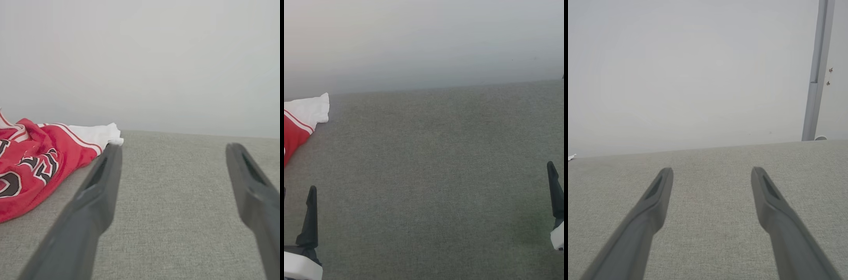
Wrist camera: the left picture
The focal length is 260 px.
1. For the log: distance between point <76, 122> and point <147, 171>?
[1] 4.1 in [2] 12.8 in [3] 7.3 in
[2]
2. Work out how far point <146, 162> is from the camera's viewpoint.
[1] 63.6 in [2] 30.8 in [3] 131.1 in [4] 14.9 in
[4]
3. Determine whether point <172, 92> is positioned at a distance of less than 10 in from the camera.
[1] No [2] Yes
[1]
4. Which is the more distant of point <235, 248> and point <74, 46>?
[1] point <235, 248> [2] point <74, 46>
[2]
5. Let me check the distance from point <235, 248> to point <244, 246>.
0.4 in
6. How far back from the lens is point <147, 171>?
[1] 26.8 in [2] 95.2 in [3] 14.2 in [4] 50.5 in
[3]
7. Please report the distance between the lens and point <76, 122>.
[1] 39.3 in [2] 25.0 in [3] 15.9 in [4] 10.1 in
[2]
